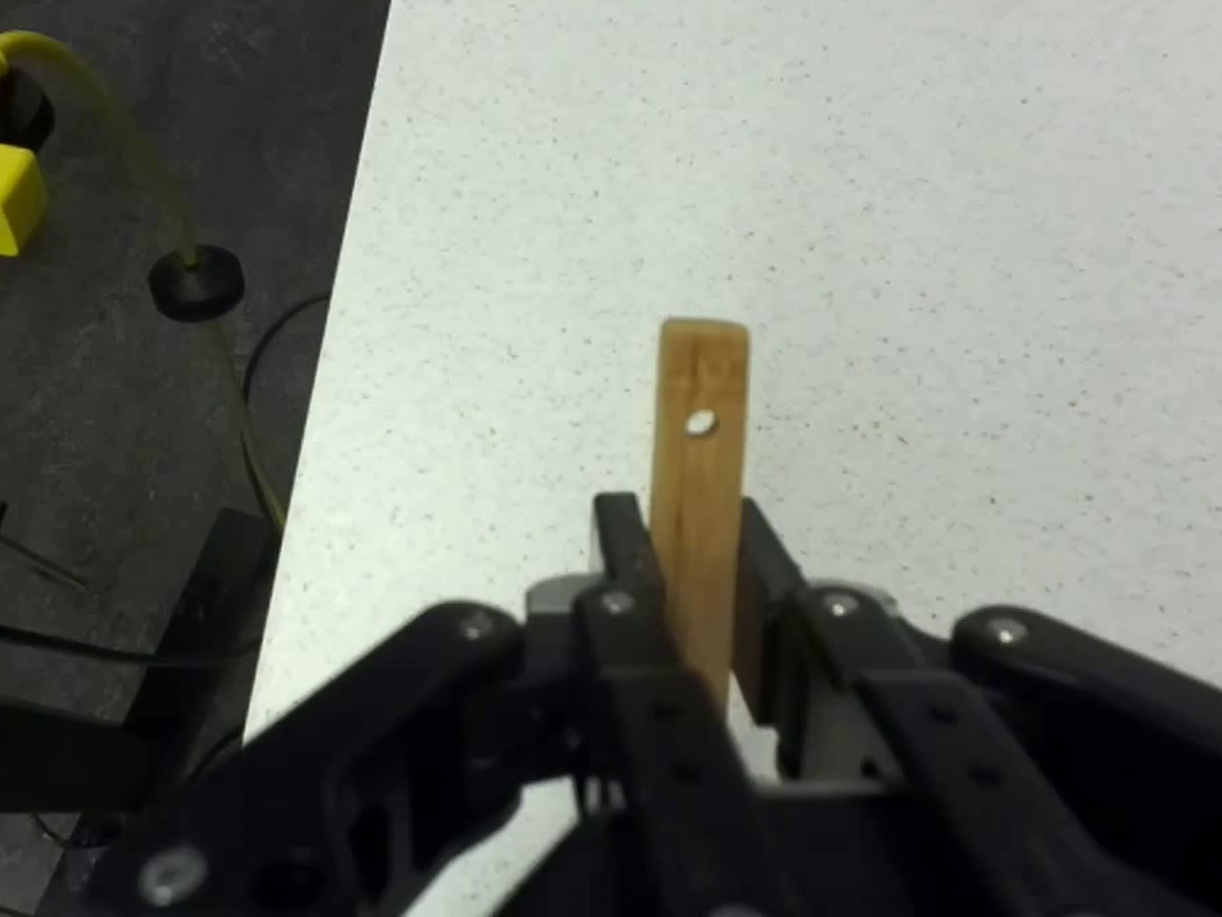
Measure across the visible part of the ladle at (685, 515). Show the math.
Real size ≈ 1.3 cm
Endpoints: (650, 514), (740, 518)
Apparent size = √((740 − 650)² + (518 − 514)²) = 90 px
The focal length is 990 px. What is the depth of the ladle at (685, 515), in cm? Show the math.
Distance from the camera = focal length × real size ÷ apparent size = 990 × 1.3 ÷ 90 = 14.3 cm
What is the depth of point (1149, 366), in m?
0.376
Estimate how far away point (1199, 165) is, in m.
0.408
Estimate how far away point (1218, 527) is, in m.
0.354
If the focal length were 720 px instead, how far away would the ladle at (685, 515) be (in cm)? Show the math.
Distance from the camera = focal length × real size ÷ apparent size = 720 × 1.3 ÷ 90 = 10.4 cm
